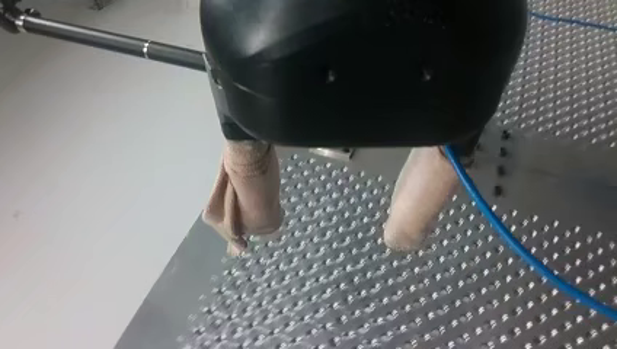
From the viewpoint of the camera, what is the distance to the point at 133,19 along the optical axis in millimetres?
1891

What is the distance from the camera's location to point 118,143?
1.49 meters

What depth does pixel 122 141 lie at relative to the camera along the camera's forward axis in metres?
1.49

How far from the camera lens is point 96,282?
1157 millimetres

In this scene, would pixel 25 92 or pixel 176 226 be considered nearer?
pixel 176 226

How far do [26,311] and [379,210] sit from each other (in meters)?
1.05

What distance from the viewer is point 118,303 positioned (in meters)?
1.12

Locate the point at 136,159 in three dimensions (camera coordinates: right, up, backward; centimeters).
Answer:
(-57.4, 9.4, -143.4)

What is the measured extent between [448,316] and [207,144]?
4.017 feet

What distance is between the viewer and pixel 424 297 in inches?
15.58

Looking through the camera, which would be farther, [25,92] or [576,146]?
[25,92]

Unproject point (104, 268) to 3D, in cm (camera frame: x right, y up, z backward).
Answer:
(-55.8, -21.4, -118.3)

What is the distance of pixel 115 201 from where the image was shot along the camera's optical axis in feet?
4.35

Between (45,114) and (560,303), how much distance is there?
1.71m

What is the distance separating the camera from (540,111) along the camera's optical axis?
0.55m

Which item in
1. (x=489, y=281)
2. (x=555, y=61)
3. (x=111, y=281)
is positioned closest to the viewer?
(x=489, y=281)

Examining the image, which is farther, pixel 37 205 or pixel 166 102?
pixel 166 102

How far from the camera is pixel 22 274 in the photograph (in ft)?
3.84

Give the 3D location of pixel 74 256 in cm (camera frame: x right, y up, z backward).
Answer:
(-64.6, -18.5, -120.2)

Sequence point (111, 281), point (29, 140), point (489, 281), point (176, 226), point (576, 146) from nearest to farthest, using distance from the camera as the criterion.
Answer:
1. point (489, 281)
2. point (576, 146)
3. point (111, 281)
4. point (176, 226)
5. point (29, 140)

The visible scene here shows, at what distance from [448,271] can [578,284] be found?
11.4 centimetres

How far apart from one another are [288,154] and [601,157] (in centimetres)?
35.3

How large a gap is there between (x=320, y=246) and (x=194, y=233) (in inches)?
5.03
